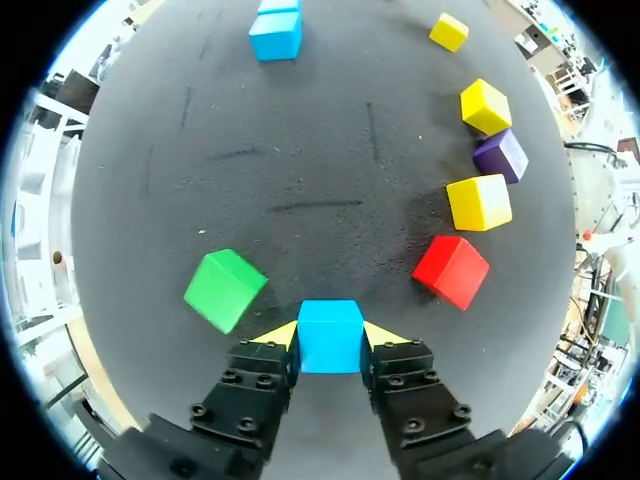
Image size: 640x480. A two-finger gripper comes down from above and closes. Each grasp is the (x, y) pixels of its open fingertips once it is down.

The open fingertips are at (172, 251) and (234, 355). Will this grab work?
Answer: No

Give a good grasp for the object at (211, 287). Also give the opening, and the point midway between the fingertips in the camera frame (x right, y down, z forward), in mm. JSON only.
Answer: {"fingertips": [[198, 256], [270, 314]], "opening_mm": 54, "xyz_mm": [-55, 23, 109]}

